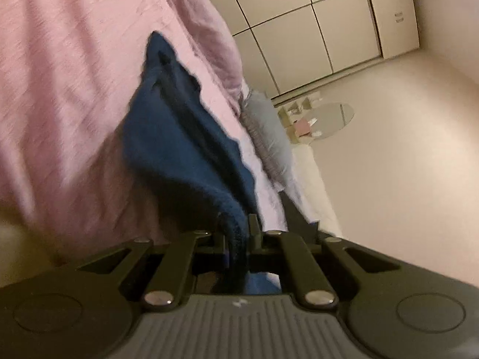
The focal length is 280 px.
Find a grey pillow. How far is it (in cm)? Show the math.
Location: (260, 120)
Edge pixels: (248, 95), (289, 177)
Span in the image = √((289 - 248)² + (177 - 95)²) = 92 px
Physical span ≈ 39.7 cm
Depth = focal length × physical span / span in the image = 280 × 39.7 / 92 = 120.8 cm
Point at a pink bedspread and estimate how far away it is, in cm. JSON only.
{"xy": [57, 7], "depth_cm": 20.4}
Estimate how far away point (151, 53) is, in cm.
42.8
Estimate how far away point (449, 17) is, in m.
1.75
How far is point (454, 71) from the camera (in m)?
2.08
